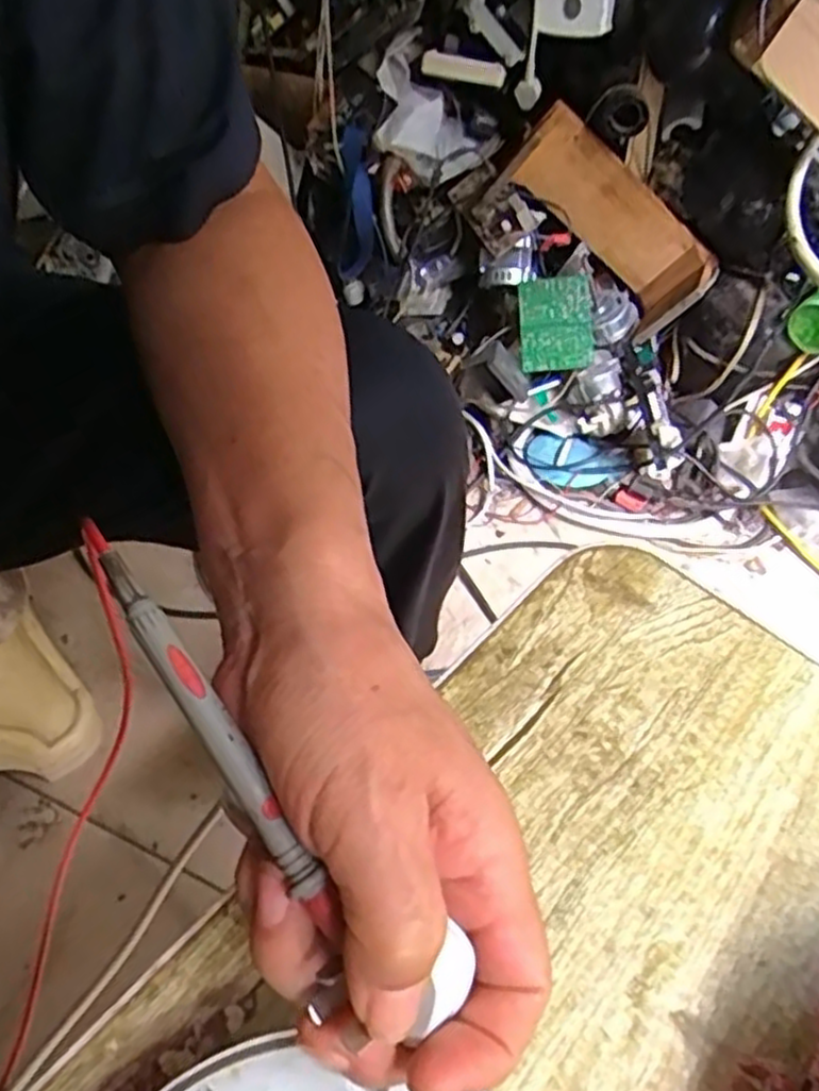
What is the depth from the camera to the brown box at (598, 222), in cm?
99.6
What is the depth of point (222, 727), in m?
0.209
